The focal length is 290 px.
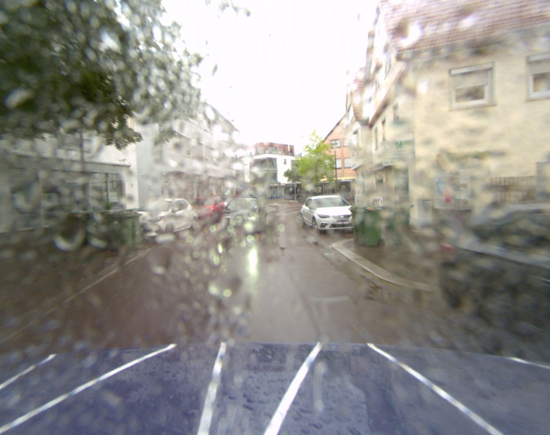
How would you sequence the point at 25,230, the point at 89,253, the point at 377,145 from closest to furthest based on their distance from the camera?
the point at 89,253 < the point at 25,230 < the point at 377,145

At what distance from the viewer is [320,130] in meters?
23.0

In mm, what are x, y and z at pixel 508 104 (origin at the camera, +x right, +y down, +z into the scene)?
(6849, -3415, 9799)

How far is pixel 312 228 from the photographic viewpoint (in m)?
12.1

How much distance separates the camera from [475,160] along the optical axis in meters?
9.08

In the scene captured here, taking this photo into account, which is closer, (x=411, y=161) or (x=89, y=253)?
(x=89, y=253)

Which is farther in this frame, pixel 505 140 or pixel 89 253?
pixel 505 140

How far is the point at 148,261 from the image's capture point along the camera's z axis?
7.04 metres

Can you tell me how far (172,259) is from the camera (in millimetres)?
7406

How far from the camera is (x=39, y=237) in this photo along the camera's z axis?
919cm

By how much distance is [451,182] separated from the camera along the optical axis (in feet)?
31.4

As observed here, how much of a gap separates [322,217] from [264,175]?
4851 centimetres

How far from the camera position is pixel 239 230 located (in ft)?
47.0

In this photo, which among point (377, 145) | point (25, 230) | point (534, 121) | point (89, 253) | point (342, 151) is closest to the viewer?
point (89, 253)

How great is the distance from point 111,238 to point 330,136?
1772 inches

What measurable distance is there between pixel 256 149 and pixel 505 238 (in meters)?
65.3

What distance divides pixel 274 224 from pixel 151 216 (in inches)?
305

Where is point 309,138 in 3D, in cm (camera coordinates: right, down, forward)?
(246, -625, 2306)

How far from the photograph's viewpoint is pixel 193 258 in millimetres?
7536

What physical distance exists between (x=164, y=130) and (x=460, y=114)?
9452mm

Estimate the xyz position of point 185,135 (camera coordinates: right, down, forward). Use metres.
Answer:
(-6.41, -5.77, 18.96)

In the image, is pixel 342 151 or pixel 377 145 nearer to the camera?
pixel 377 145

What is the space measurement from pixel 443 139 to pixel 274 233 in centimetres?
671
